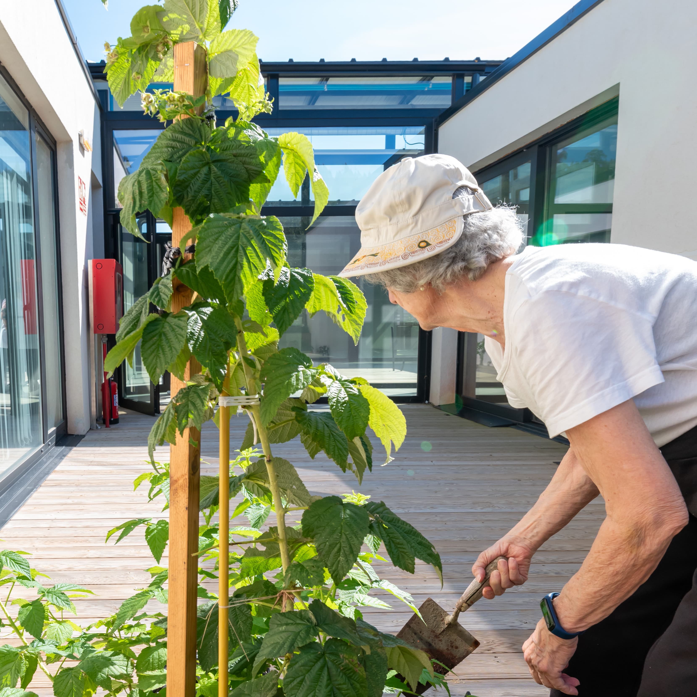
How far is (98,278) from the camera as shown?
218 inches

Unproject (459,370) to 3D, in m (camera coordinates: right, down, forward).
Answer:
(1.38, 0.27, 7.07)

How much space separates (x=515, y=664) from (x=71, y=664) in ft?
4.55

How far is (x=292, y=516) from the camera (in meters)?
3.19

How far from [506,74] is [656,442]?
5319mm

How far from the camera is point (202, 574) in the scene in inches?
55.6

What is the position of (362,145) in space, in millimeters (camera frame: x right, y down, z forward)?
(172, -2514, 7047)

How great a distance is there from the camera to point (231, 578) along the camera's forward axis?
1189 millimetres

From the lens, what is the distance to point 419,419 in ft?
20.6

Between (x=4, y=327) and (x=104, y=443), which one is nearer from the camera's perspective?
(x=4, y=327)

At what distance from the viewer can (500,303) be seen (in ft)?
3.41

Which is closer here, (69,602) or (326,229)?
(69,602)

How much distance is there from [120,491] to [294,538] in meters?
3.00

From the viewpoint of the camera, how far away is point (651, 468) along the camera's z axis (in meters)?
0.79

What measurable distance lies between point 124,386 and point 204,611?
243 inches

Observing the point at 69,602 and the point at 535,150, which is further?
the point at 535,150

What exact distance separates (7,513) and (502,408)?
15.3 feet

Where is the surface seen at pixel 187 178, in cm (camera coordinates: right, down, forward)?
(-23, -24, 80)

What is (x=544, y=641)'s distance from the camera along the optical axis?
3.47 feet

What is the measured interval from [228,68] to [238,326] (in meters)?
0.40

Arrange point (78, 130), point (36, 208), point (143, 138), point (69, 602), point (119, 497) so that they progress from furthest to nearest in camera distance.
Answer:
1. point (143, 138)
2. point (78, 130)
3. point (36, 208)
4. point (119, 497)
5. point (69, 602)

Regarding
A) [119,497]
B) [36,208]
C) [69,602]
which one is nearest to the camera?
[69,602]

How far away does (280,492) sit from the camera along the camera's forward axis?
39.6 inches
